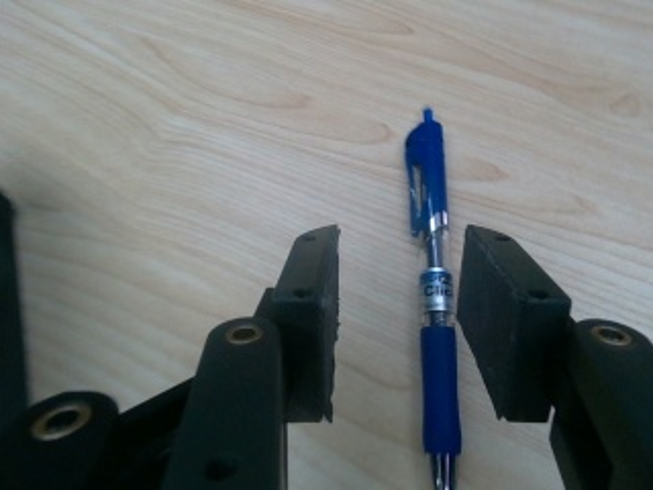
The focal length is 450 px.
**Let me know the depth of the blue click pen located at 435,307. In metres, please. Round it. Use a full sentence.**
Measured from the camera, the blue click pen located at 435,307 is 0.15 m away.

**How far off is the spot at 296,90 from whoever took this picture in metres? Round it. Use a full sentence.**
Looking through the camera, the spot at 296,90 is about 0.21 m away.

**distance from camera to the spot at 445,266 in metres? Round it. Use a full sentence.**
The spot at 445,266 has a depth from the camera of 0.15 m.

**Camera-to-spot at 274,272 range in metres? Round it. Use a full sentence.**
From the look of it, the spot at 274,272 is 0.17 m from the camera.

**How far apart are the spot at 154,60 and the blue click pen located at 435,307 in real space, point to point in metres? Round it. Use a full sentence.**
The spot at 154,60 and the blue click pen located at 435,307 are 0.18 m apart.

